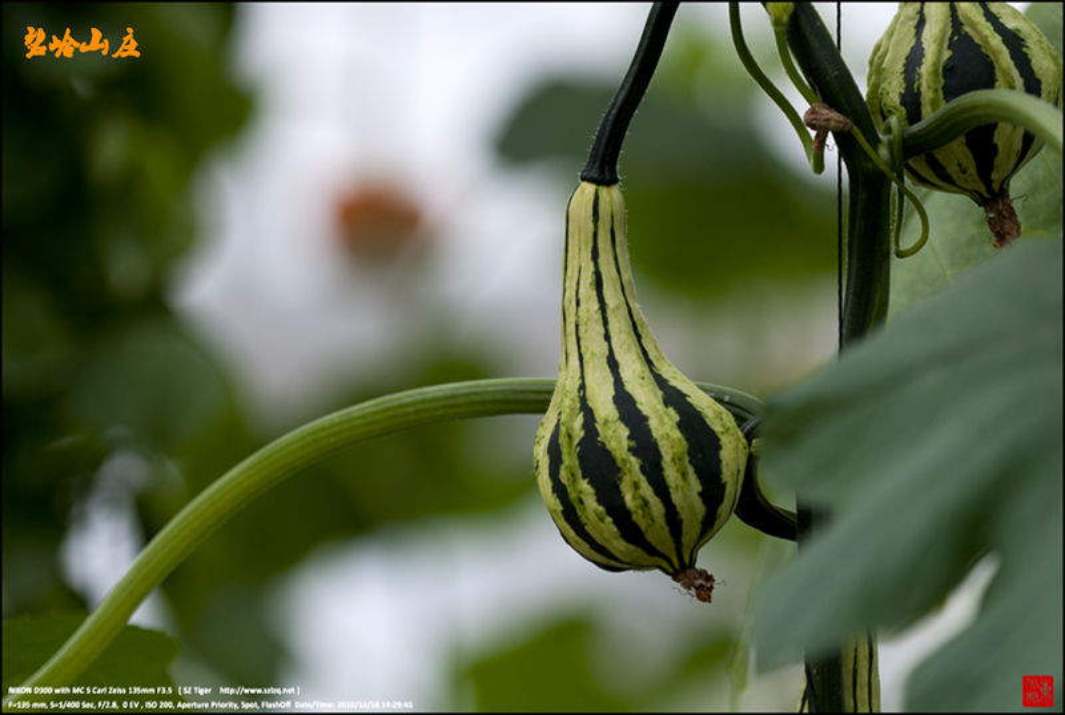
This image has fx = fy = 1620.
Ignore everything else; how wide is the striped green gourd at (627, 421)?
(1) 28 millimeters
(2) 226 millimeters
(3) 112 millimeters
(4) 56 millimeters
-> (4) 56 millimeters
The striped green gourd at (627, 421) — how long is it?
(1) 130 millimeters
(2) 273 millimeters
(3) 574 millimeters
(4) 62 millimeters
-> (1) 130 millimeters
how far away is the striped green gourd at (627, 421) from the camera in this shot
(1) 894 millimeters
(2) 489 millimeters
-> (2) 489 millimeters
